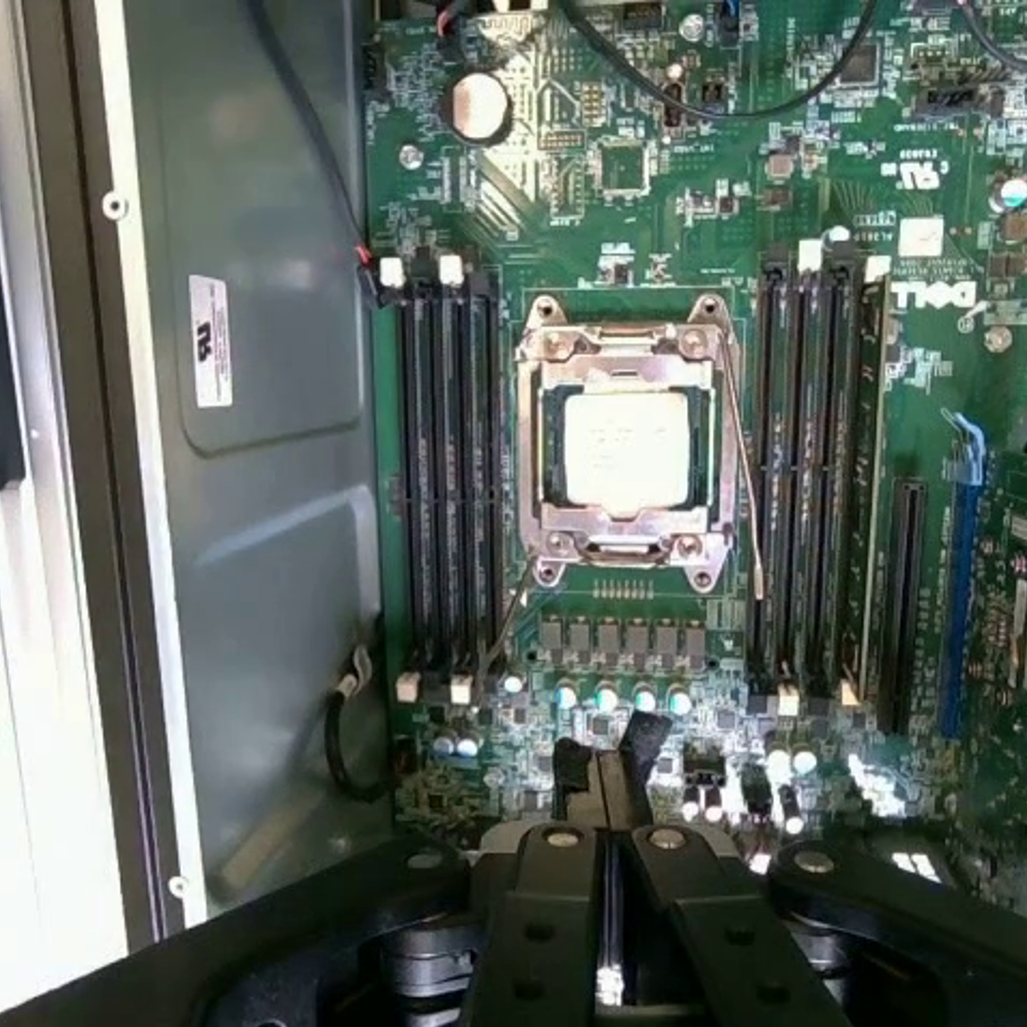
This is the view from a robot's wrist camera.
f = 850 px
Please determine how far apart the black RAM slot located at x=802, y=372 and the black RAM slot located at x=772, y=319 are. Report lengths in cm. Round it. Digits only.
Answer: 2
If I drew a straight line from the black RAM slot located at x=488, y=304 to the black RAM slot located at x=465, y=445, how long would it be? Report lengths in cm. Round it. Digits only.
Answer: 5
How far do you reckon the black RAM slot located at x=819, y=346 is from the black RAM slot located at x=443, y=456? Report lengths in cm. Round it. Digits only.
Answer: 13
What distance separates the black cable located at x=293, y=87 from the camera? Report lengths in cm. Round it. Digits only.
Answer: 24
